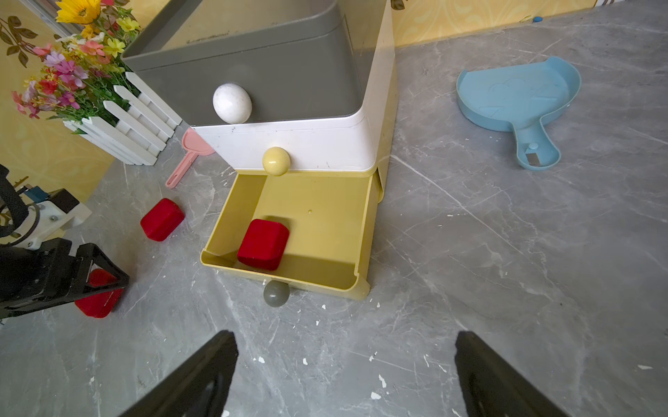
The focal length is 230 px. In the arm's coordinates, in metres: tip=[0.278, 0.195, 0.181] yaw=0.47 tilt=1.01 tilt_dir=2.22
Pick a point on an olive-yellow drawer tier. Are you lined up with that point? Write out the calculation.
Olive-yellow drawer tier: pixel (325, 209)
Where the gripper would land if lowered vertically: (386, 349)
Gap right in the image ≈ -0.069 m
Gap up in the image ≈ 0.161 m
Image right, in the arm's axes = (cos(yaw), sin(yaw)) = (cos(0.47), sin(0.47)) = (0.892, 0.453)
Image up, in the arm's axes = (-sin(yaw), cos(yaw)) = (-0.453, 0.892)
Move = gap right · image right + gap up · image up = -0.069 · (0.892, 0.453) + 0.161 · (-0.453, 0.892) = (-0.134, 0.112) m
Goal = tip + move = (0.278, 0.195) + (-0.134, 0.112) = (0.144, 0.307) m
Length of the move = √((-0.134)² + 0.112²) = 0.175 m
Lined up (within 0.02 m)? 0.175 ≥ 0.02, so no
